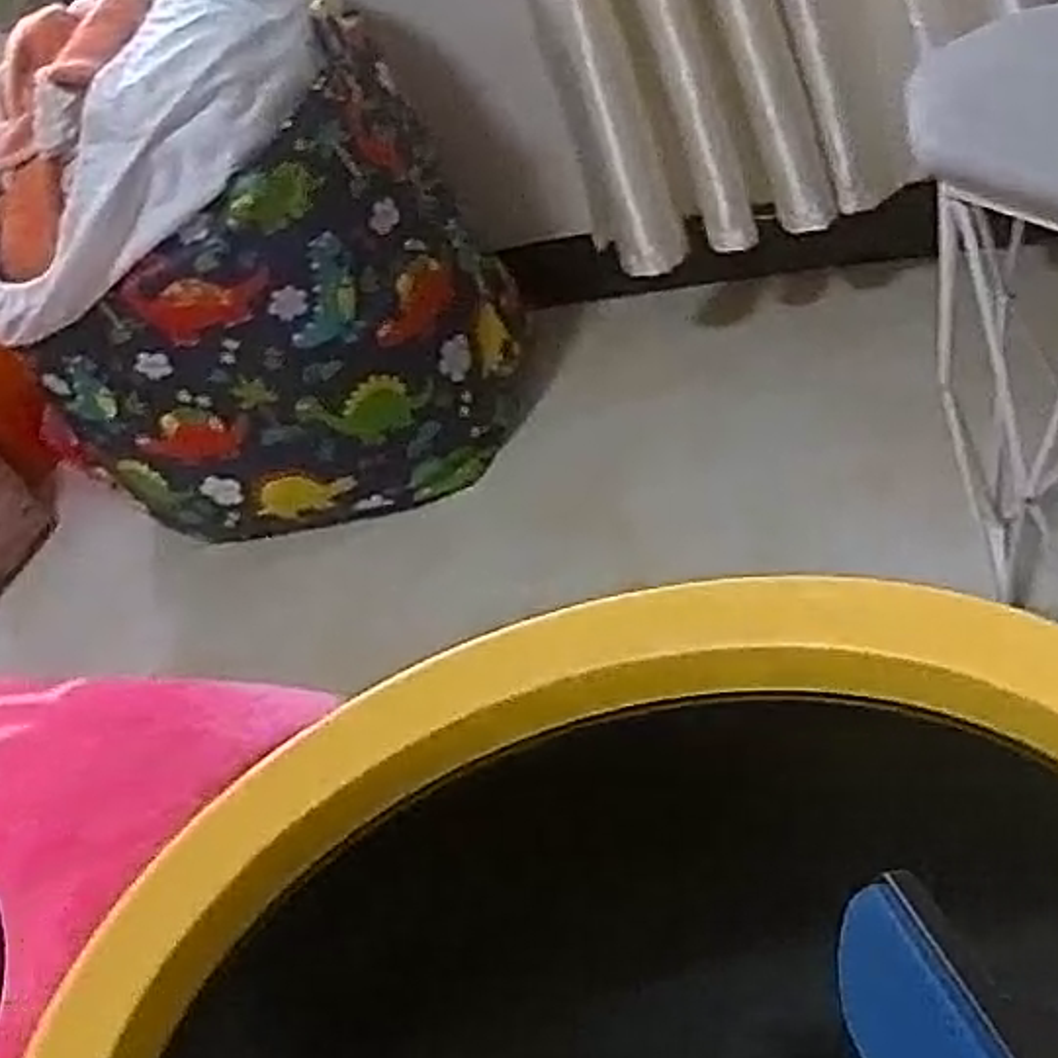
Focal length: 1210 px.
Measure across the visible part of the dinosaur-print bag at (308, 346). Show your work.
Physical span ~ 49.0 cm
Edge pixels: (163, 520), (443, 186)
Span in the image = sqrt((443 - 163)**2 + (520 - 186)**2) = 436 px
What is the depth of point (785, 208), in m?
1.192
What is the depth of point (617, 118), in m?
1.152
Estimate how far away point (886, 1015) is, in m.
0.098
